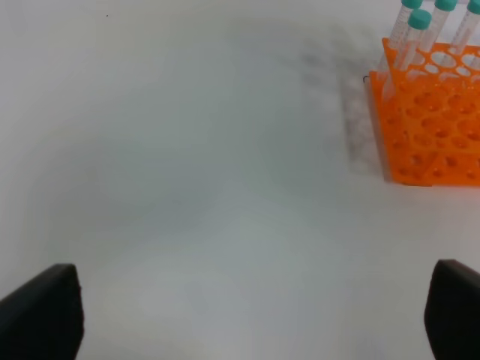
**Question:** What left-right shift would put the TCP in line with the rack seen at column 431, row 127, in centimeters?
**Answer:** 18.6 cm to the right

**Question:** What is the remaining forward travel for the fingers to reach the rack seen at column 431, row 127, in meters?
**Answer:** 0.340 m

